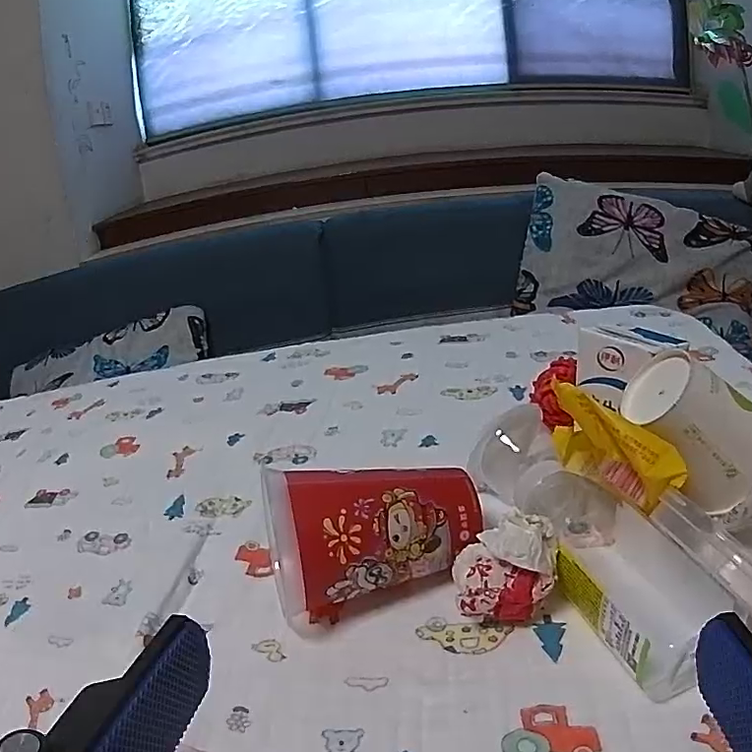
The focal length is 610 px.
Operator: If the robot was trying to centre the crumpled red-and-white wrapper at pixel (502, 580), did its aim overshoot to the right?
[A] yes
[B] no
Robot: B
Operator: Poking the yellow wrapper at pixel (622, 454) so it drifts away from the red cartoon cup at pixel (376, 543): left or right side, as the camera sees it?
[A] right
[B] left
Robot: B
Operator: To stop the yellow wrapper at pixel (622, 454) from being pushed sideways into the crumpled red-and-white wrapper at pixel (502, 580), which side of the yellow wrapper at pixel (622, 454) should a stopper go on, right or left, as the camera sees it?
[A] right
[B] left
Robot: B
Operator: If the arm must grab whichever item is horizontally nearer the right edge of the image, which does it take, the red cartoon cup at pixel (376, 543) or the white paper cup at pixel (691, 421)?
[A] the white paper cup
[B] the red cartoon cup
Robot: A
